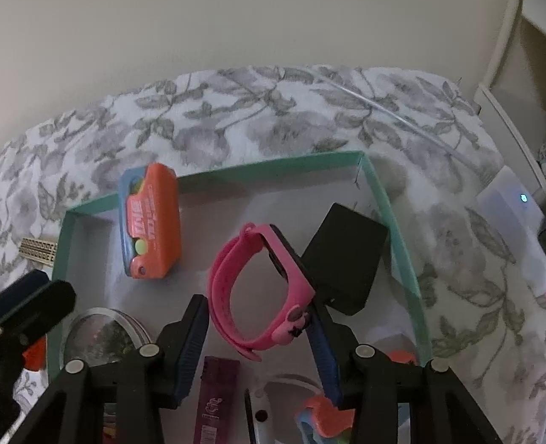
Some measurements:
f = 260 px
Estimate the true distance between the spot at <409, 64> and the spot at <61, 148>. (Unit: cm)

47.9 centimetres

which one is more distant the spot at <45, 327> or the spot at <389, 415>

the spot at <45, 327>

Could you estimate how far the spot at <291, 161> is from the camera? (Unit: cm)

16.7 centimetres

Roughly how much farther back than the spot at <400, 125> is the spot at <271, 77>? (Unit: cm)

4.3 centimetres

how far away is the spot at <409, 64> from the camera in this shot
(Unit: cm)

27.7 centimetres

